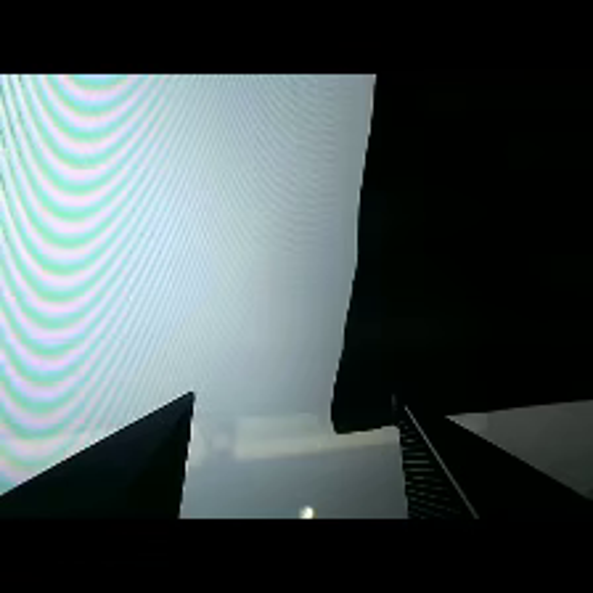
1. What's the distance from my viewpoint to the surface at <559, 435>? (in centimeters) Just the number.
33.0
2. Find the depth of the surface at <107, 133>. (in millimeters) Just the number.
210
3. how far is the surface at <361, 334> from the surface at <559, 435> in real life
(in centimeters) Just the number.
14.0
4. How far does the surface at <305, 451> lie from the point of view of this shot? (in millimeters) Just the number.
263
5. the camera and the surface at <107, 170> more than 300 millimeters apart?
Nope
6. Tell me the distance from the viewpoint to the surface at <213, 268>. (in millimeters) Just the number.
234
